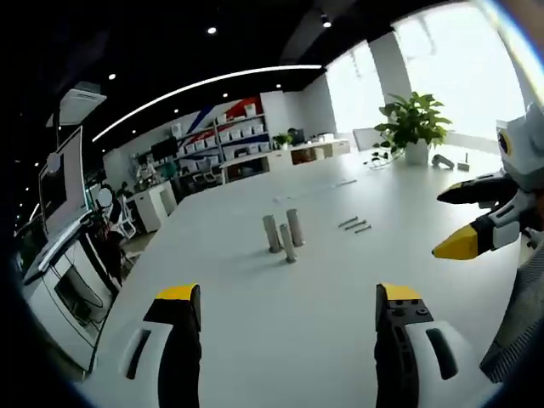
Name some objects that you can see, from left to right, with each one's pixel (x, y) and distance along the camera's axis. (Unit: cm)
1. computer monitor: [168, 147], 316.8 cm
2. white storage bin: [224, 136], 464.8 cm
3. white storage bin: [235, 134], 470.3 cm
4. white storage bin: [250, 109], 467.7 cm
5. white storage bin: [253, 149], 495.0 cm
6. white storage bin: [259, 128], 489.6 cm
7. metal cylinder: [269, 221], 29.1 cm
8. green potted plant: [284, 139], 323.0 cm
9. metal cylinder: [285, 230], 26.0 cm
10. metal cylinder: [293, 222], 29.8 cm
11. green potted plant: [413, 125], 58.4 cm

